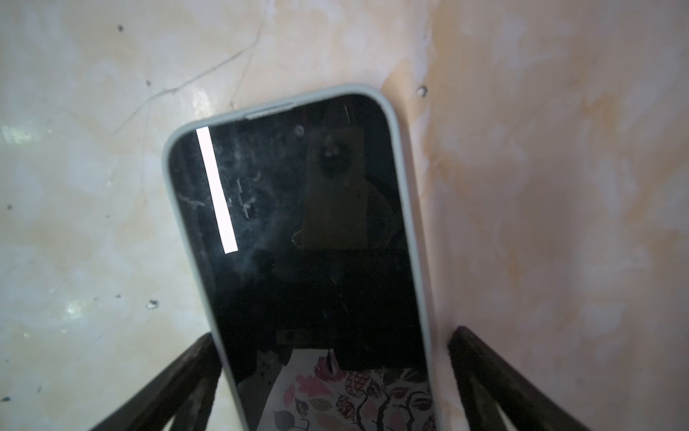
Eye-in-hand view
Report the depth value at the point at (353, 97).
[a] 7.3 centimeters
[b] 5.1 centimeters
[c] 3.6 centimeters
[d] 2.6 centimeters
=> [a]
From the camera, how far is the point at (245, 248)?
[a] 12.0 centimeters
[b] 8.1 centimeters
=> [b]
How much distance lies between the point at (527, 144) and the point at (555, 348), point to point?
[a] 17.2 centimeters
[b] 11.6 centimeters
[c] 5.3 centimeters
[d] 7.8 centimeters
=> [d]
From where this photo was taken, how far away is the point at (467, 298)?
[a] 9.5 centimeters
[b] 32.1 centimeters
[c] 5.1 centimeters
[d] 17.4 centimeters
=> [a]
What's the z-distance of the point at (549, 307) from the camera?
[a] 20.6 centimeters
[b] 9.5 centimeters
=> [b]
